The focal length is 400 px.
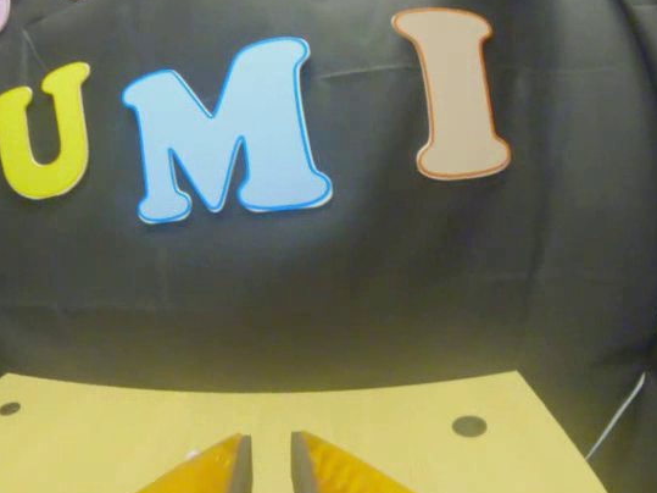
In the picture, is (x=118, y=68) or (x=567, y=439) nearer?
(x=567, y=439)

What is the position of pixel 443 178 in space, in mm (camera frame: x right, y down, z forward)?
(190, -126, 617)

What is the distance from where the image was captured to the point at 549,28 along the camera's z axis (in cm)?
57.2

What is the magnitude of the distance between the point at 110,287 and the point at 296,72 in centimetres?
58.6

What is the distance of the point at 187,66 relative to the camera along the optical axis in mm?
646

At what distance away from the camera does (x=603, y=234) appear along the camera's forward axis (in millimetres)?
581

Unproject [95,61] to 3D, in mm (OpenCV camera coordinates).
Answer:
(-485, -472, 654)

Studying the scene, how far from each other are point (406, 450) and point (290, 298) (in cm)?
34.3

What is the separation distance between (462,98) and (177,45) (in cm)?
54.9

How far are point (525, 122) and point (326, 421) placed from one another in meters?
0.673

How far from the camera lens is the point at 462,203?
621 mm

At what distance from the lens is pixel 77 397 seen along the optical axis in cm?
62.7

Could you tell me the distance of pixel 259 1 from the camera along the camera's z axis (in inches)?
24.56

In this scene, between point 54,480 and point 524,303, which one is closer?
point 54,480

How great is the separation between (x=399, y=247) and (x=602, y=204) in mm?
398

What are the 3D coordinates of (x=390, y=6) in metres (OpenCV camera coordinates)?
(0.134, -0.507, 0.601)

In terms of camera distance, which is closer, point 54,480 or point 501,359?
point 54,480

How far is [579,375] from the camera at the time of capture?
2.009 feet

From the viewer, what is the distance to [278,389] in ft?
2.271

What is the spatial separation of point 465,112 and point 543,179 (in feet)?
0.615

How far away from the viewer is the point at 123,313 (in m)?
0.694
